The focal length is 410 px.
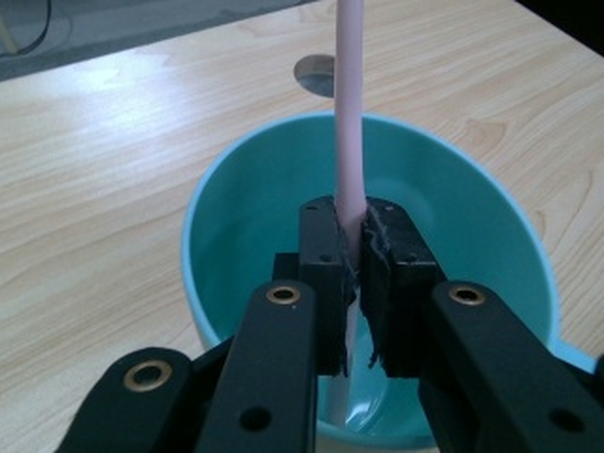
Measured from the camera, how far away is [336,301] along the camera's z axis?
0.079m

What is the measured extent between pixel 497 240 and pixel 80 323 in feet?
0.537

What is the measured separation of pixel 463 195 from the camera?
0.391ft

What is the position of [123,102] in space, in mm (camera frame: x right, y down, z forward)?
(-109, -75, 250)

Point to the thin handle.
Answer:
(348,114)

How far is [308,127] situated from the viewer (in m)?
0.118

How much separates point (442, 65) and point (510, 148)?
9.4 centimetres

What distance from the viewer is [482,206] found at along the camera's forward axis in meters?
0.115

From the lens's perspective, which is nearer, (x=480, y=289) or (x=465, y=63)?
(x=480, y=289)

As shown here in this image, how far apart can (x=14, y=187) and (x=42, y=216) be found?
0.024 meters

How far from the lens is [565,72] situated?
349 mm

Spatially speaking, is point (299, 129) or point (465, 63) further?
point (465, 63)

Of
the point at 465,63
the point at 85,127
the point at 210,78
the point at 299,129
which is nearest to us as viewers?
the point at 299,129

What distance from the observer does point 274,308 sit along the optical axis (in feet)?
0.227

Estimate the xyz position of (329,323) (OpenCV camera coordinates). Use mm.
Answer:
(5, 19, 79)

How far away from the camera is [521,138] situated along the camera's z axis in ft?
0.949

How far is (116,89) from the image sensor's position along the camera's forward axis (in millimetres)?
256

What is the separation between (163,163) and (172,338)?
4.00 inches
